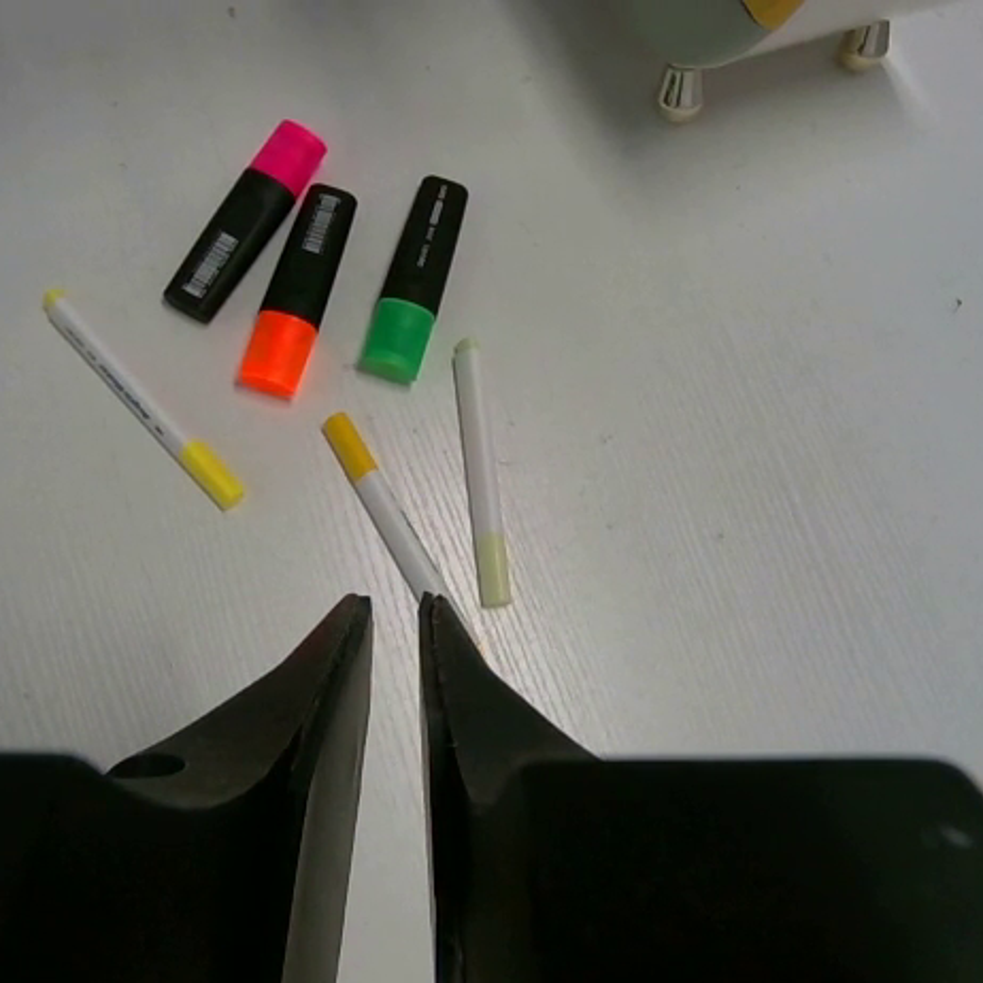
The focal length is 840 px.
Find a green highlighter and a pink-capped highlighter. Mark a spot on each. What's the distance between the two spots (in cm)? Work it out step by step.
Green highlighter: at (422, 260), depth ≈ 38.2 cm
Pink-capped highlighter: at (281, 171), depth ≈ 38.1 cm
Gap across the image ≈ 7.7 cm
Depth gap = 38.2 - 38.1 = 0.1 cm
Straight-line distance = √(gap across the image² + depth gap²) = √(7.7² + 0.1²) = 7.7 cm
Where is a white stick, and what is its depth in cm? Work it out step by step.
Location: (475, 424)
Opposite edges: (467, 341), (496, 607)
Apparent size = √((496 - 467)² + (607 - 341)²) = 268 px
Actual size ≈ 12.3 cm
Depth = focal length · actual size / apparent size = 840 · 12.3 / 268 = 38.6 cm
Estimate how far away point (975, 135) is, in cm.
47.6
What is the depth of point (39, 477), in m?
0.344
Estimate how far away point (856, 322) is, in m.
0.430
